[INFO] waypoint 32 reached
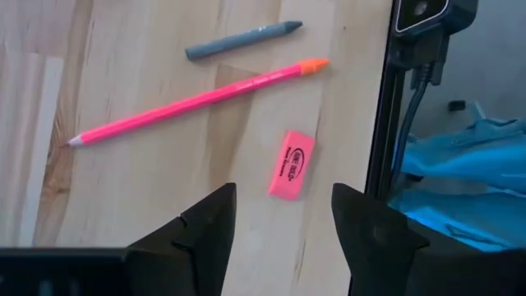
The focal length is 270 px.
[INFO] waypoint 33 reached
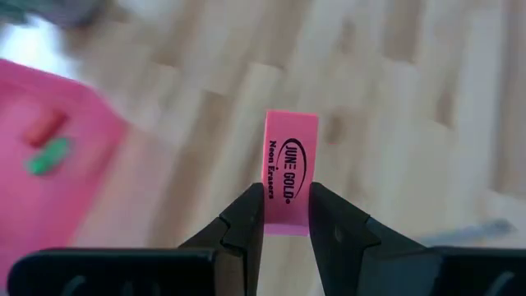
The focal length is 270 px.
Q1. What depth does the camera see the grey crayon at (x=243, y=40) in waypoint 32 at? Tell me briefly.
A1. Close to 19.0 cm.

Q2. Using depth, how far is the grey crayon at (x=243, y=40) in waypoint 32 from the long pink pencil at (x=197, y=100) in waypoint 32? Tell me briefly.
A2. Approximately 5.5 cm.

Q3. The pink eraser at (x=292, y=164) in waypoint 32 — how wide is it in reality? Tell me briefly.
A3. Maybe 2.3 cm.

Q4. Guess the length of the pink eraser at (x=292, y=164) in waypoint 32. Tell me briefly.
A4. Estimated 5.2 cm.

